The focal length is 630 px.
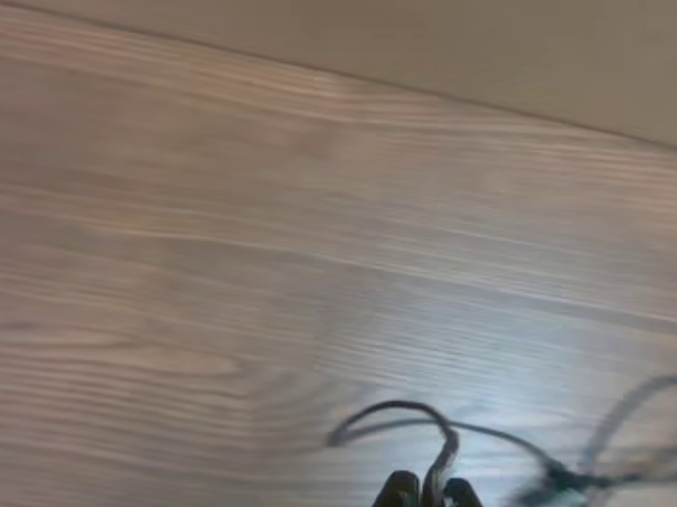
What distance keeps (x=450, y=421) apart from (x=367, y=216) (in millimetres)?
175

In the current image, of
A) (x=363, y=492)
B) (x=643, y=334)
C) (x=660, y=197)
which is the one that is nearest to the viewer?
(x=363, y=492)

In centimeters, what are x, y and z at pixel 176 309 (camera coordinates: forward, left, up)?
(49.1, 11.8, -4.3)

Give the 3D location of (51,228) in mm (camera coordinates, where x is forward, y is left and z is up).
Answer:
(513, 213, 18)

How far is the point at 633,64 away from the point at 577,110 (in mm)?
73

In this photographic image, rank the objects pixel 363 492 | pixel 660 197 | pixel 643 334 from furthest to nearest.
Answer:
1. pixel 660 197
2. pixel 643 334
3. pixel 363 492

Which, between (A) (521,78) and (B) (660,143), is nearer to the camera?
(A) (521,78)

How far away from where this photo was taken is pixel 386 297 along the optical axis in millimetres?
492

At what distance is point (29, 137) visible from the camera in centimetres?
53.8

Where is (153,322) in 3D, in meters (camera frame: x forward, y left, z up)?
(0.488, 0.134, -0.052)

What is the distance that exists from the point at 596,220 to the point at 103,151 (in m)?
0.41

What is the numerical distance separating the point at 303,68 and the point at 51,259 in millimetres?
251

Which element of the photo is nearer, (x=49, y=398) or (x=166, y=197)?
(x=49, y=398)

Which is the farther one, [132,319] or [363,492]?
[132,319]

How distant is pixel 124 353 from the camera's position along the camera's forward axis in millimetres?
481

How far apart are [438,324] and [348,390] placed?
0.282ft

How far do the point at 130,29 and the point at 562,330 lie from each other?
1.440 ft

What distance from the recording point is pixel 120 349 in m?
0.48

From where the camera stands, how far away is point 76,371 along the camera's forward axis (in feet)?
1.57

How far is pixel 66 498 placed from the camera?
45.0 cm

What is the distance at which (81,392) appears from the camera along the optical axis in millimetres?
473

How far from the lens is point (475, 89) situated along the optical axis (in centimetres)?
52.8

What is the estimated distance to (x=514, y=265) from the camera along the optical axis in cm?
49.9
